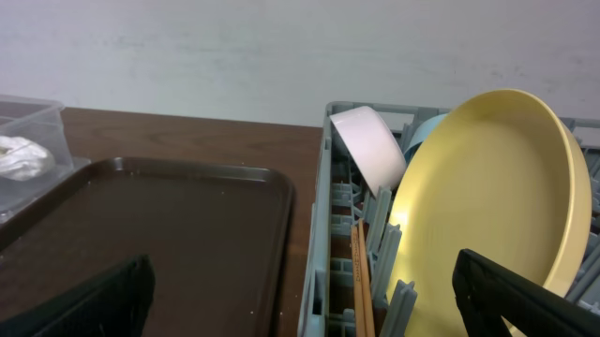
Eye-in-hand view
Is it the case that the upright yellow plate @ column 487, row 206 is closer to the camera than the spot at pixel column 277, row 118?
1. Yes 2. No
1
For this image, determine the depth of the dishwasher rack @ column 318, row 244.
1. 0.200 meters 2. 0.384 meters
1
The spot at pixel column 139, row 69 vs the spot at pixel column 578, row 198, which is nearer the lens?
1. the spot at pixel column 578, row 198 2. the spot at pixel column 139, row 69
1
How far is the spot at pixel column 451, row 219 from where the picture was taken?
1. 0.073 meters 2. 0.253 meters 3. 0.110 meters 4. 0.167 meters
2
What is the depth value of the spot at pixel column 408, row 64?
1. 1.028 meters 2. 0.529 meters
2
